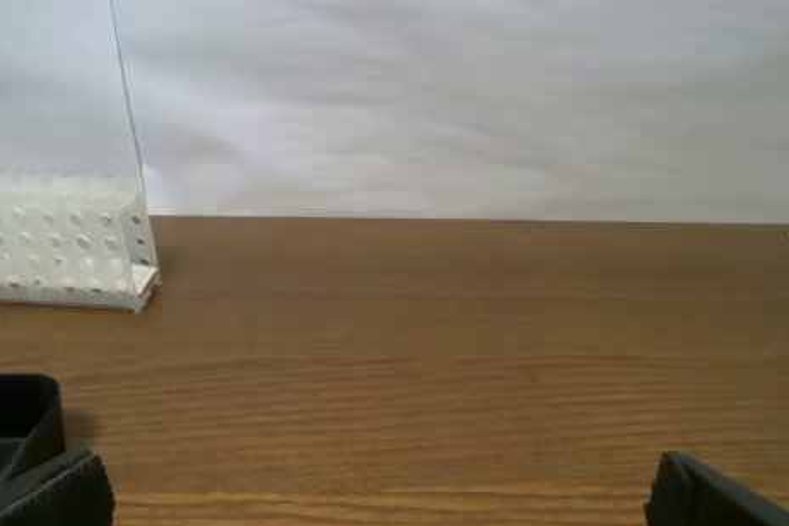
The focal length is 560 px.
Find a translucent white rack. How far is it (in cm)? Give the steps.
Position in the image: (33, 238)
Edge pixels: (19, 300), (25, 174)
Apparent size = sqrt((25 - 19)**2 + (300 - 174)**2) = 126 px
Actual size ~ 10.3 cm
Depth = focal length * actual size / apparent size = 560 * 10.3 / 126 = 45.8 cm
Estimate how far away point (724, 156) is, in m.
0.618
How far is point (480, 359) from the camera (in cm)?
41.7
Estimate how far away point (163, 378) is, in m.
0.385
